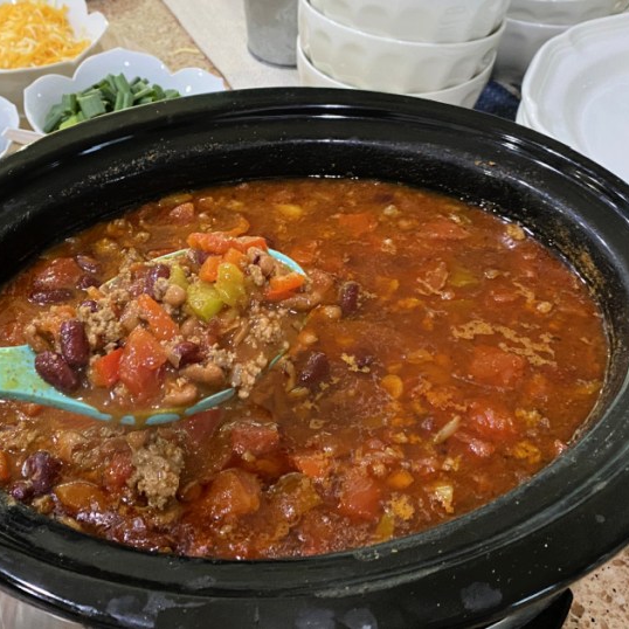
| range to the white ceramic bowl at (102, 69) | 68.5 centimetres |
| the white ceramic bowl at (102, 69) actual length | 13.4 centimetres |
